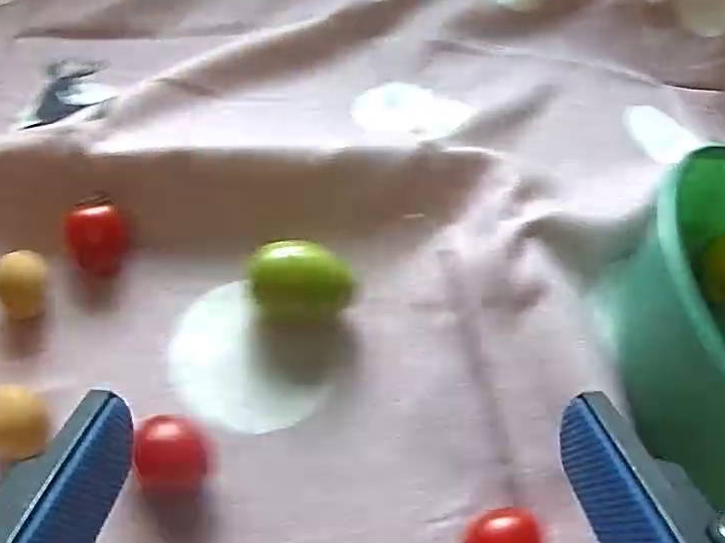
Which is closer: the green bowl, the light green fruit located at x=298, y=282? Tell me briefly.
the green bowl
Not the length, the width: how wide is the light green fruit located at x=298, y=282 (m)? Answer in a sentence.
It's about 0.042 m across.
